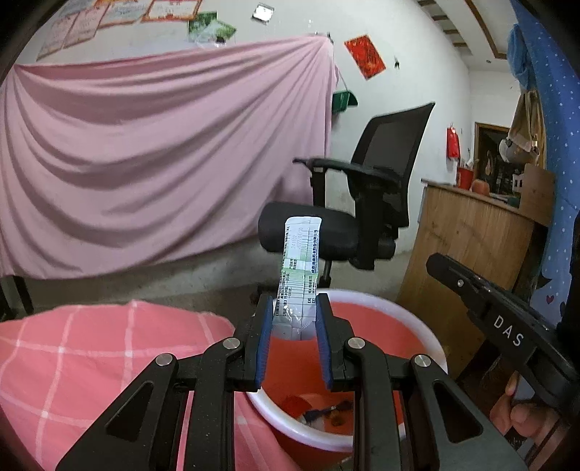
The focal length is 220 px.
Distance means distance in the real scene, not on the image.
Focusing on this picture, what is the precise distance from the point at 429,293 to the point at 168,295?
1.152 m

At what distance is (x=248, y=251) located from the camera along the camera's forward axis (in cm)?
114.0

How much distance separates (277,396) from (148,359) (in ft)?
0.973

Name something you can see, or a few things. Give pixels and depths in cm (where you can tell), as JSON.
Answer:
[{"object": "pink checked cloth", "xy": [91, 347]}, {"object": "bucket", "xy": [416, 325], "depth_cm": 28.8}]

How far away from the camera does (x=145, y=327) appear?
215 mm

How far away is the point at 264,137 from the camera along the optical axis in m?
0.913

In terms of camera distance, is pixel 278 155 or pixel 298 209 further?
pixel 278 155

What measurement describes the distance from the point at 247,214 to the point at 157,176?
17.38 inches

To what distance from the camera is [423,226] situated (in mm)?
629

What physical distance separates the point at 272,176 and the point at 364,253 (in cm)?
63.1

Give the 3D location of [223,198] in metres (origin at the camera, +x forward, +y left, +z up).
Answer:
(0.913, 0.294, 0.200)

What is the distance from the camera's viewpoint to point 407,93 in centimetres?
132.1

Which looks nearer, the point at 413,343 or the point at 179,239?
the point at 413,343

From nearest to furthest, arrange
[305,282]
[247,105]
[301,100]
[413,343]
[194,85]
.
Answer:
1. [305,282]
2. [413,343]
3. [194,85]
4. [247,105]
5. [301,100]

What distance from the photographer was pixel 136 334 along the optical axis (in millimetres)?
200

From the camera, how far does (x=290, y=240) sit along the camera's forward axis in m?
0.131

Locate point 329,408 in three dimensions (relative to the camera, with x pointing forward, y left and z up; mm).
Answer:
(380, -83, -353)

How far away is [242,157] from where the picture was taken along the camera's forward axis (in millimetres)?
903
